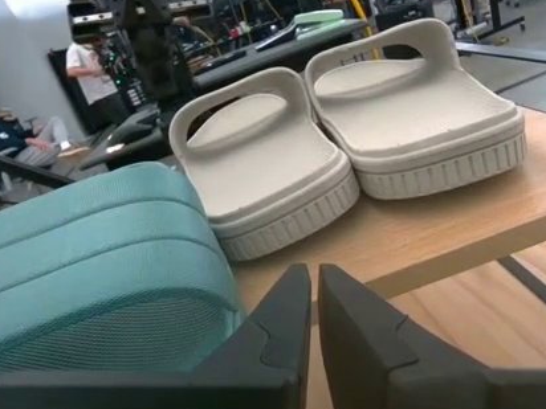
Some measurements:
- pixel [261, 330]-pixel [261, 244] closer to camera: Pixel [261, 330].
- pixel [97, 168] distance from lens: 109.1 cm.
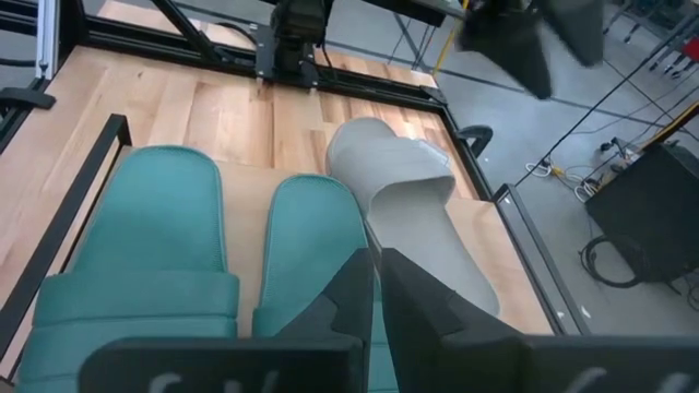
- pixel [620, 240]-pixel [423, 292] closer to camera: Pixel [423, 292].
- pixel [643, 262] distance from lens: 205.3 cm.
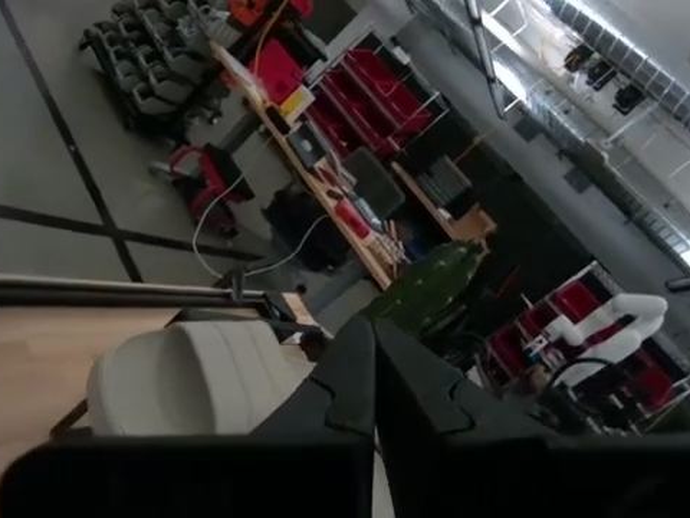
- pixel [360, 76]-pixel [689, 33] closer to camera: Pixel [689, 33].
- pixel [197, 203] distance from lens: 287.7 cm.
